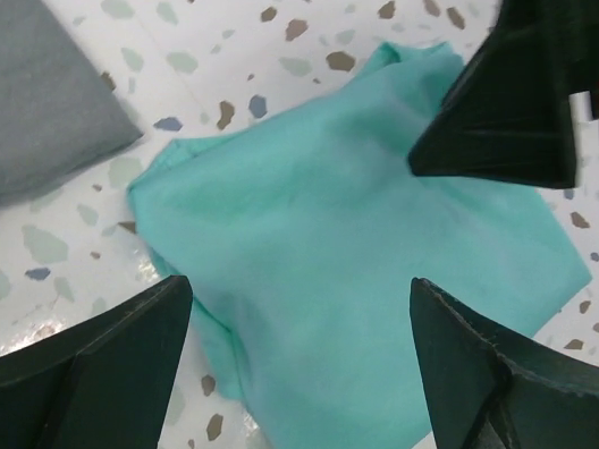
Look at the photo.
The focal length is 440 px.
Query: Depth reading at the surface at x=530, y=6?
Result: Its depth is about 14.5 cm.
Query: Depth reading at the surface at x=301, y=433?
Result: Its depth is about 23.7 cm.
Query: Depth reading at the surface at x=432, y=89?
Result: Its depth is about 28.4 cm.
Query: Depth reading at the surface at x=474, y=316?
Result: Its depth is about 10.6 cm.
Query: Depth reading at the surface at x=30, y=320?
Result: Its depth is about 23.6 cm.
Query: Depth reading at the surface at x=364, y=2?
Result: Its depth is about 32.1 cm.
